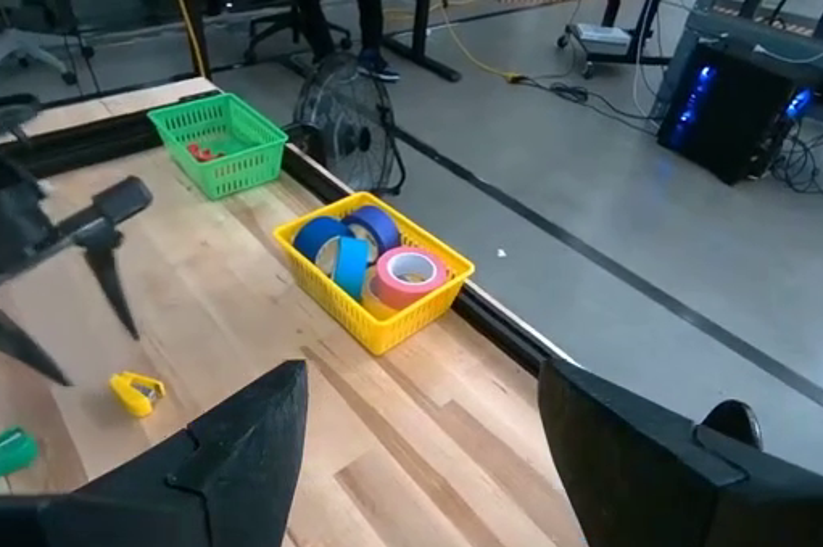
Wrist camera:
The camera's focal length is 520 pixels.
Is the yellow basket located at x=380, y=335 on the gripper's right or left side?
left
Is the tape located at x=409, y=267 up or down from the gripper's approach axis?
down
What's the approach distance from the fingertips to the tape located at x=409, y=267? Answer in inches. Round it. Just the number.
13
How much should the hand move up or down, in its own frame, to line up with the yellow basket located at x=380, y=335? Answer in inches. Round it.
down 5
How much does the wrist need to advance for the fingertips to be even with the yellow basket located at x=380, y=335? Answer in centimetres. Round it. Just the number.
28
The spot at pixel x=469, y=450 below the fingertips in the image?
yes
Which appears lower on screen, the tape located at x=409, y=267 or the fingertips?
the fingertips
